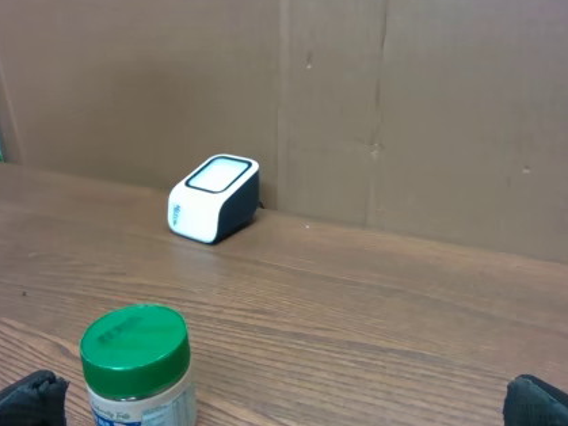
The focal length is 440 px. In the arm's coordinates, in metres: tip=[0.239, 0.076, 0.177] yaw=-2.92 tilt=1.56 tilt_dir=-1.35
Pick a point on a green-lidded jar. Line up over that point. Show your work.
Green-lidded jar: at (134, 350)
Where the gripper would land: below the image
Gap right in the image: about -0.095 m
Gap up in the image: about 0.138 m
Image right, in the arm's axes = (cos(yaw), sin(yaw)) = (cos(-2.92), sin(-2.92)) = (-0.976, -0.220)
Image up, in the arm's axes = (-sin(yaw), cos(yaw)) = (0.220, -0.976)
Move = gap right * image right + gap up * image up = -0.095 * (-0.976, -0.220) + 0.138 * (0.220, -0.976) = (0.123, -0.114) m
Target = tip + move = (0.239, 0.076) + (0.123, -0.114) = (0.362, -0.038) m
Distance to move = sqrt(0.123^2 + (-0.114)^2) = 0.168 m
Lined up before moving (within 0.02 m)? 0.168 >= 0.02, so no
